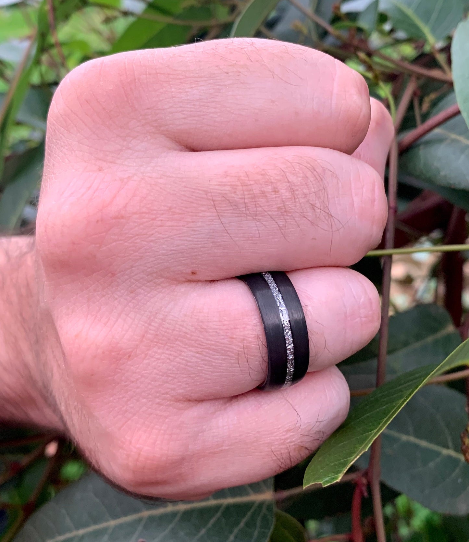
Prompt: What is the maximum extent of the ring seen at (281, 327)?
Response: About 2.2 centimetres

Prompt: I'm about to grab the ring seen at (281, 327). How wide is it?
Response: About 0.8 centimetres

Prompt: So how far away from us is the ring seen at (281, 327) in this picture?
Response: About 14.2 centimetres

